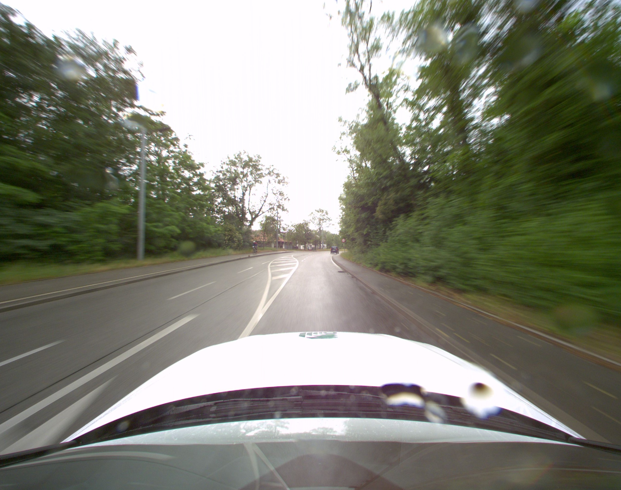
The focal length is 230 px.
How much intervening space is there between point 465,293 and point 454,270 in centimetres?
78

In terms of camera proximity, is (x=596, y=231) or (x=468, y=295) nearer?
(x=596, y=231)

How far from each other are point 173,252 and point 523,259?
20.8 meters

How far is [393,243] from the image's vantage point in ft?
39.1

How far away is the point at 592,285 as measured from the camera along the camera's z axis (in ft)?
11.0

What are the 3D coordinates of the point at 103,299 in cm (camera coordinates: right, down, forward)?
(-580, 152, 637)

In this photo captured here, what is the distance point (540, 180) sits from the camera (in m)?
5.96

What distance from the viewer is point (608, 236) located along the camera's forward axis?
380 centimetres

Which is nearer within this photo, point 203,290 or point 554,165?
point 554,165

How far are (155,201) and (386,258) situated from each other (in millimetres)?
16830

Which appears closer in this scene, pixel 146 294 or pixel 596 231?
pixel 596 231

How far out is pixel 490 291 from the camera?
5.08 meters

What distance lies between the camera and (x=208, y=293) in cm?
725

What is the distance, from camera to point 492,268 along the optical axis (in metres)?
5.22

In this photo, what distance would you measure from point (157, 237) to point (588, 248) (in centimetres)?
2118

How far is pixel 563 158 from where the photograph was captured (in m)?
5.07

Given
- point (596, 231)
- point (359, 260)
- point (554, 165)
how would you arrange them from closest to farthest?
point (596, 231) → point (554, 165) → point (359, 260)

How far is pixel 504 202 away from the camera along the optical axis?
613cm

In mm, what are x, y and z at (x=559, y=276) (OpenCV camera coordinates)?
(3899, 525, 3711)

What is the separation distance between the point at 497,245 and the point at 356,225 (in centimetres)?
1275

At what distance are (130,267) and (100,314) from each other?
31.3 feet

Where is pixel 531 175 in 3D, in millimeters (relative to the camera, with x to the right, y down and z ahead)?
(5638, -1756, 6031)

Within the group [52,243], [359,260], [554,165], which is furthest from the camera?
[359,260]
